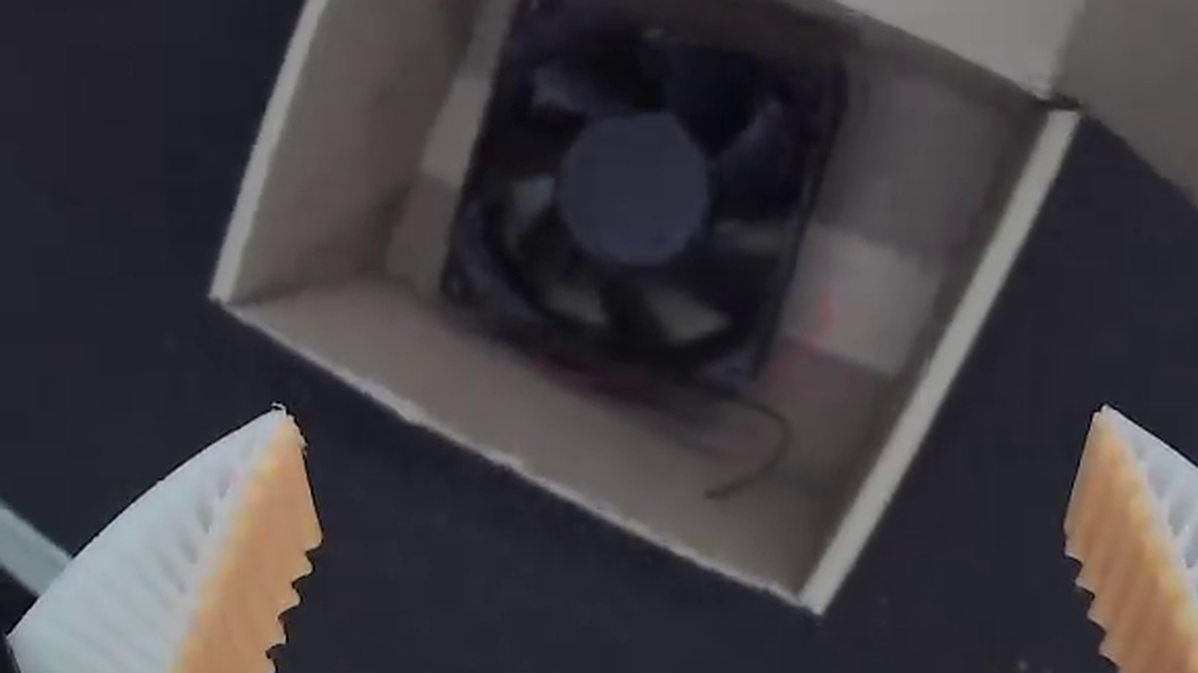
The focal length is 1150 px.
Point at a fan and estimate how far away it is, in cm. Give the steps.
Pixel: (639, 210)
Edge pixels: (592, 369), (682, 38)
Apparent size = √((682 − 592)² + (369 − 38)²) = 343 px
True size ≈ 9.8 cm
Distance from the camera = focal length × true size ÷ apparent size = 1150 × 9.8 ÷ 343 = 32.9 cm
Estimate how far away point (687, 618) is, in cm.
35.0
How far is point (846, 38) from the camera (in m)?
0.31
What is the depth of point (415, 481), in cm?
36.6
